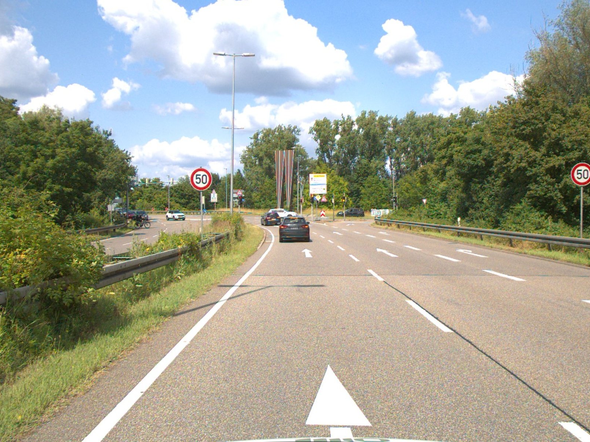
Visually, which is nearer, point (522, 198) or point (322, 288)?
point (322, 288)

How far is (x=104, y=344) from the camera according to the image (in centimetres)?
658

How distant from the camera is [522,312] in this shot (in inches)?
377

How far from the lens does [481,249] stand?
26306 millimetres

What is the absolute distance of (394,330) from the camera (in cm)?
799

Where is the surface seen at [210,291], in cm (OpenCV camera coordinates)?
(-170, 136, 1211)

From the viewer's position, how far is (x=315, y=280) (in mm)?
14266

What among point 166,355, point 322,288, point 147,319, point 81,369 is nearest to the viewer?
point 81,369

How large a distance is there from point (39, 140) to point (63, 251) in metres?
43.5

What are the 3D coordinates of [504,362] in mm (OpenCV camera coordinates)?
(2249, 1453, 6341)

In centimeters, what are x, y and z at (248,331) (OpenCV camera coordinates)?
(-62, 141, 798)

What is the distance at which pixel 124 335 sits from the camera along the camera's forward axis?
704 cm

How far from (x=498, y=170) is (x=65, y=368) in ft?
120

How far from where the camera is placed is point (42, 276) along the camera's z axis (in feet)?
21.8

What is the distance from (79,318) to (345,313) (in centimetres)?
404

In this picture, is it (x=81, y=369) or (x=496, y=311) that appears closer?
(x=81, y=369)

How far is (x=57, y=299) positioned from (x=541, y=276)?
40.6 ft

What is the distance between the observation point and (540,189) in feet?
102

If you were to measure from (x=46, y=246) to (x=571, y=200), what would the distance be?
3010 centimetres

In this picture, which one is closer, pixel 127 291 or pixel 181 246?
pixel 127 291

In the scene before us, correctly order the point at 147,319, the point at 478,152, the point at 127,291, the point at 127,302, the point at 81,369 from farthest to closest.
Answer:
the point at 478,152 > the point at 127,291 > the point at 127,302 > the point at 147,319 > the point at 81,369

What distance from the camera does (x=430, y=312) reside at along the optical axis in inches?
378

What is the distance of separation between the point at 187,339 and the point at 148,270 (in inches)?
167
